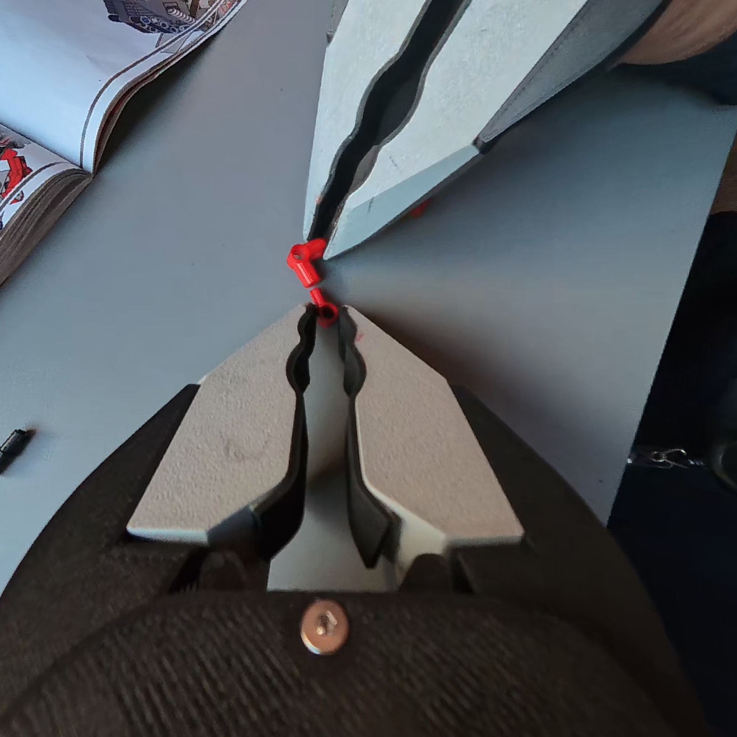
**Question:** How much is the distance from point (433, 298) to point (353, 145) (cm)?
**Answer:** My estimate is 6.5 cm.

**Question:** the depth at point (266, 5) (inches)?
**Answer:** 7.1 in, roughly.

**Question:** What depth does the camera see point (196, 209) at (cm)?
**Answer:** The depth is 15.3 cm.

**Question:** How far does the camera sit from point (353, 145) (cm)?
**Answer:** Estimated at 13.2 cm.

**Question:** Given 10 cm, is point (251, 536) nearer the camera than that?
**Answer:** yes

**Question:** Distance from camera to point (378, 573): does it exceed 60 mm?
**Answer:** yes

